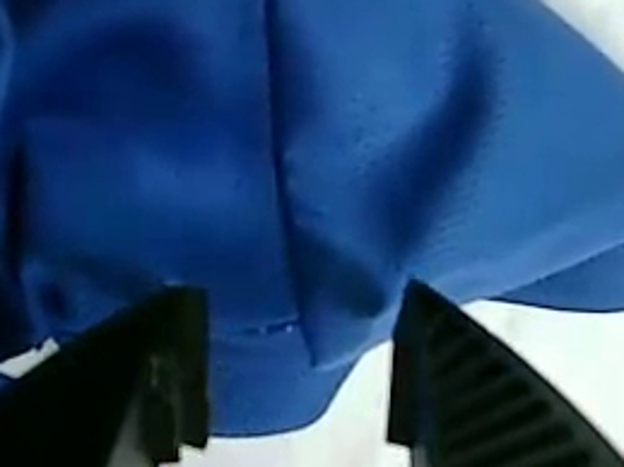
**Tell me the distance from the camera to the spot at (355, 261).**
About 13.5 cm from the camera.

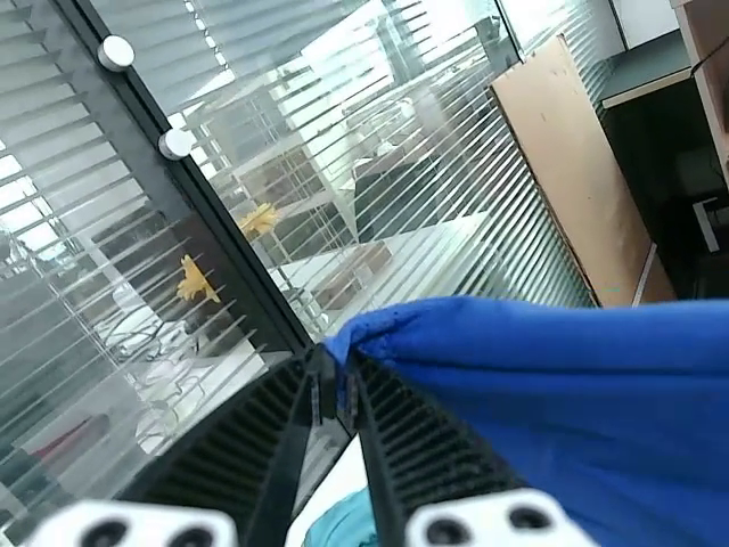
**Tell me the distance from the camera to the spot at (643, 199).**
About 208.8 cm from the camera.

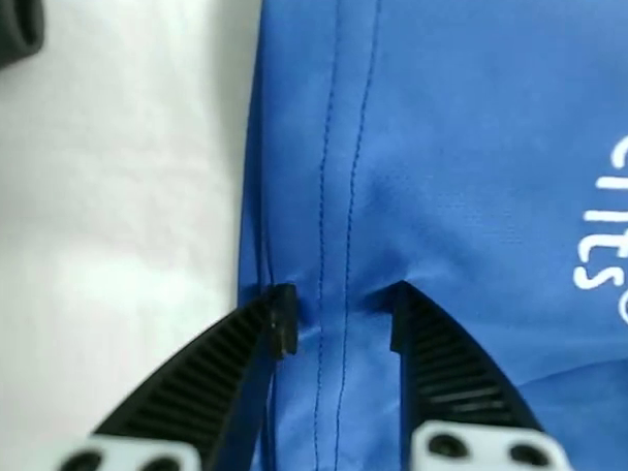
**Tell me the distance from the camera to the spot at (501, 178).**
About 11.4 cm from the camera.

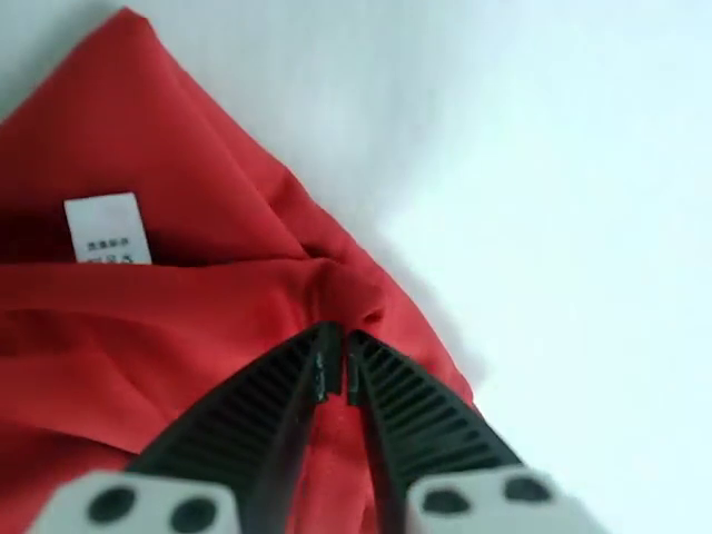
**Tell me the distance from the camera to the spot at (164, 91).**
About 12.2 cm from the camera.

